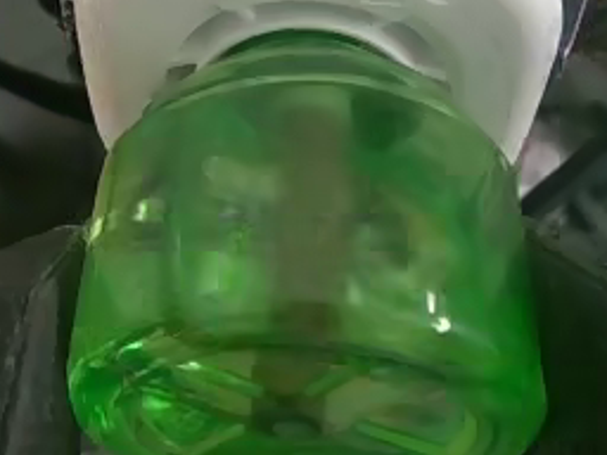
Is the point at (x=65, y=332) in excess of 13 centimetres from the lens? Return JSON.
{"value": false}
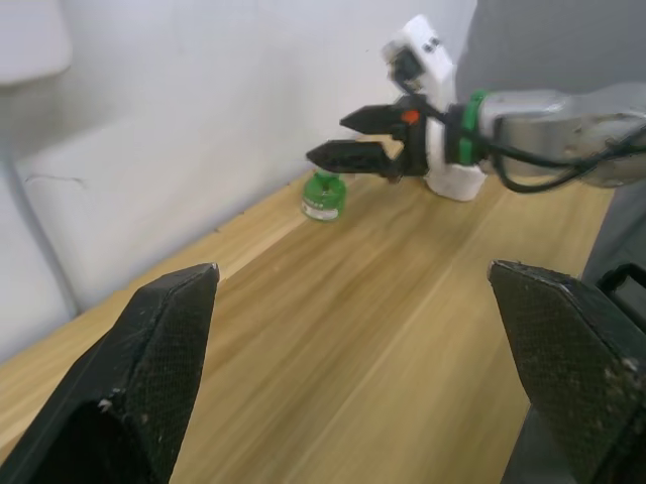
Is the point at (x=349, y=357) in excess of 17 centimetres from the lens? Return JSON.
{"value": true}
